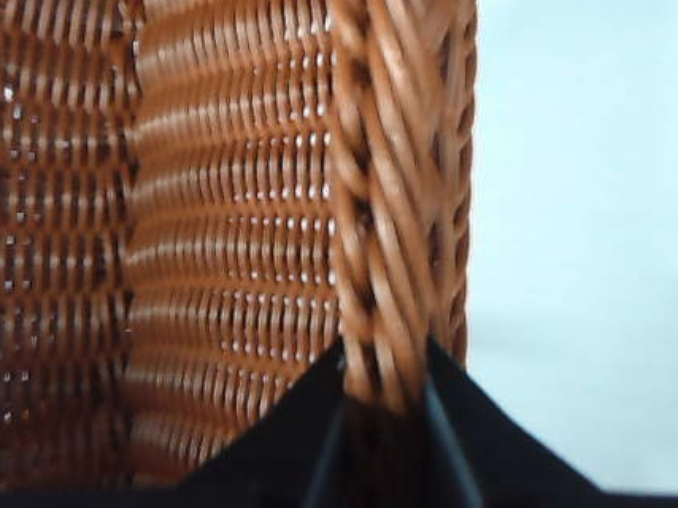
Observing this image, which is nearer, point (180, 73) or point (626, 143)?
point (180, 73)

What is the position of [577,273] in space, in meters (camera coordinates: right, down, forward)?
(0.106, 0.009, 0.312)

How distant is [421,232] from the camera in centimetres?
11.2

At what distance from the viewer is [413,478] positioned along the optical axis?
4.48 inches

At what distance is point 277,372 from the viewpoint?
210 millimetres

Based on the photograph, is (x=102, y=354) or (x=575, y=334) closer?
(x=102, y=354)

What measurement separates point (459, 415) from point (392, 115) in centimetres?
4.6

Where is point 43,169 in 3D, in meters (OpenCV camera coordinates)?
(-0.102, -0.030, 0.254)

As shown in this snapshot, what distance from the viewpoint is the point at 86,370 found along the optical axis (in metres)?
0.262

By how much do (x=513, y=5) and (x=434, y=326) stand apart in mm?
309

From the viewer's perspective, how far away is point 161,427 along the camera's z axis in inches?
9.82

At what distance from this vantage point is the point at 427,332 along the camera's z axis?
0.116 meters

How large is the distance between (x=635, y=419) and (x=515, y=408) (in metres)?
0.051

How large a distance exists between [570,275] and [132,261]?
18.4 cm

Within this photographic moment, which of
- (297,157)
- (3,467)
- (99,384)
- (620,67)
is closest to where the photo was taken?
(297,157)

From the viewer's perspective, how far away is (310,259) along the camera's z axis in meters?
0.203

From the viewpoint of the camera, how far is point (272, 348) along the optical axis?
0.213 metres

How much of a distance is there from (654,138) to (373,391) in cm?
25.2

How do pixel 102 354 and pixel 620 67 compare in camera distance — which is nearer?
pixel 102 354

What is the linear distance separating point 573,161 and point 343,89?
243mm

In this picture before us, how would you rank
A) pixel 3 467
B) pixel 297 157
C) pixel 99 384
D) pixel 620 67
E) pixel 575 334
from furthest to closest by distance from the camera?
pixel 620 67, pixel 575 334, pixel 99 384, pixel 3 467, pixel 297 157

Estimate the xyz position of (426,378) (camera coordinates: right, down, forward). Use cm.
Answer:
(1.4, 2.0, 11.4)

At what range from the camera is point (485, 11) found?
1.274ft
